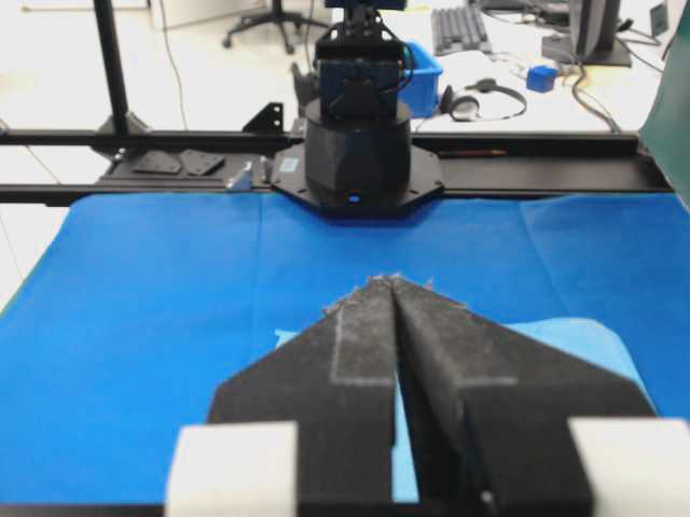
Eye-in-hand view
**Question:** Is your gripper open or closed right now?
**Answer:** Your gripper looks closed, with its fingertips together.

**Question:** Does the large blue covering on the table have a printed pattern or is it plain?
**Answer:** It is plain blue, with only a few faint creases.

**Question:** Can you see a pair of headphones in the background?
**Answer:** Yes, a dark pair of headphones is lying on the white surface at the back.

**Question:** Would you say the towel at column 577, row 339 or the spot at column 536, row 156 is farther from the camera?
**Answer:** the spot at column 536, row 156

**Question:** Kindly provide the distance between the spot at column 228, row 307 and the towel at column 577, row 339. No need to be exact. Don't use digits.
**Answer:** thirty-one centimetres

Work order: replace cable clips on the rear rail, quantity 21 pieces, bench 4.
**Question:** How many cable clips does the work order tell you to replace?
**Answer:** 21 pieces

